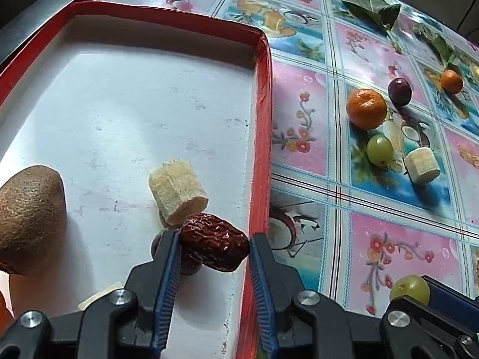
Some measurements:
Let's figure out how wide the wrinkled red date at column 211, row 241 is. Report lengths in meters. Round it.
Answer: 0.03
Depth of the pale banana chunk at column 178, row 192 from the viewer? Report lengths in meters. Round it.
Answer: 0.16
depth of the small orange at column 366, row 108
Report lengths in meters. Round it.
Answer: 0.23
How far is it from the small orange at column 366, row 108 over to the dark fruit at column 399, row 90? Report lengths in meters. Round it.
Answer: 0.08
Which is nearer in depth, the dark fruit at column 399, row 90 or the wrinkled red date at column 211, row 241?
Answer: wrinkled red date
